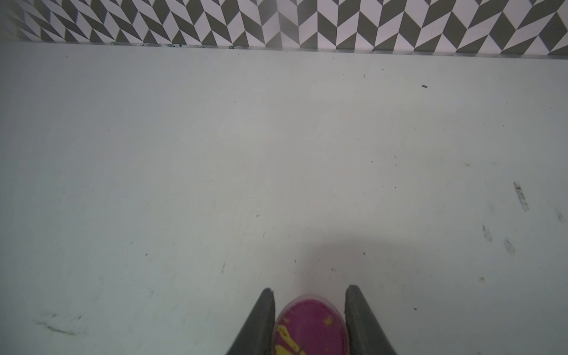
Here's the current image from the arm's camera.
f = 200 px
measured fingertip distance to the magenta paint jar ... 1.3 cm
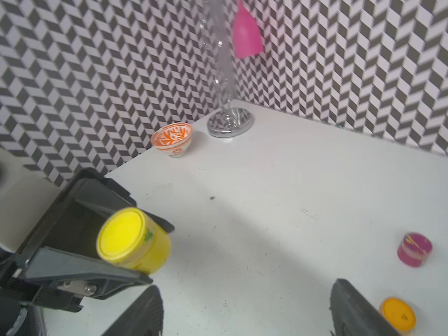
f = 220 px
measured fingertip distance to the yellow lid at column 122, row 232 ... 8.1 cm
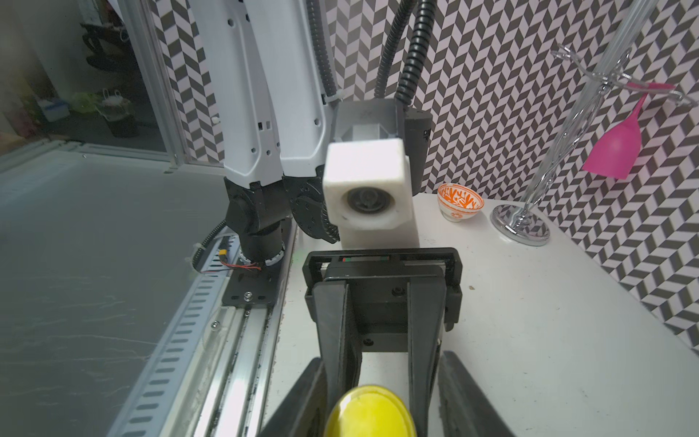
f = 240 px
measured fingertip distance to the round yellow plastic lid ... 1.5 cm
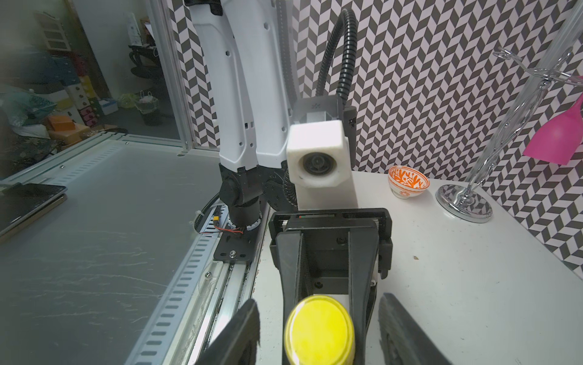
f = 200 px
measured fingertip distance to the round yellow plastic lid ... 1.3 cm
